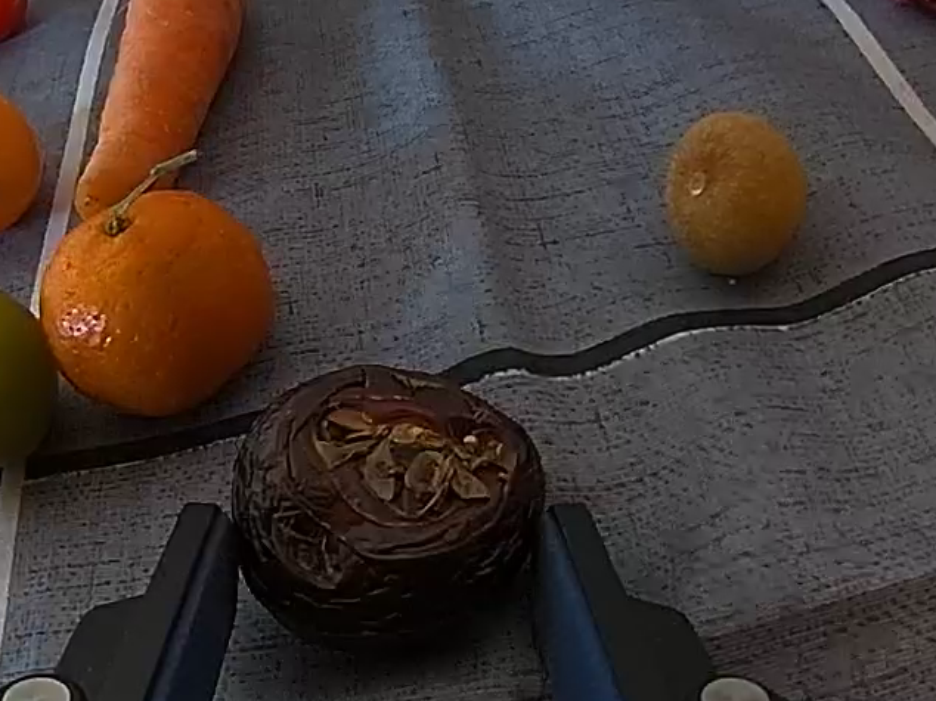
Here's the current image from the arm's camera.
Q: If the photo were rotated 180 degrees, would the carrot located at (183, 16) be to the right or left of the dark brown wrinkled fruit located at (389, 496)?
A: right
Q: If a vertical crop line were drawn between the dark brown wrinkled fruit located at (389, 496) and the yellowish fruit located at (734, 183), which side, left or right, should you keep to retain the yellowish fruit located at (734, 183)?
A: right
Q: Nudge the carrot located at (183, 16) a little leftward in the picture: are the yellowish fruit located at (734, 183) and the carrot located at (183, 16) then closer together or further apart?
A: further apart
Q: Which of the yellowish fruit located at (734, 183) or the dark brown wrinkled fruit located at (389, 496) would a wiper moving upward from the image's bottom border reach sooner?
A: the dark brown wrinkled fruit
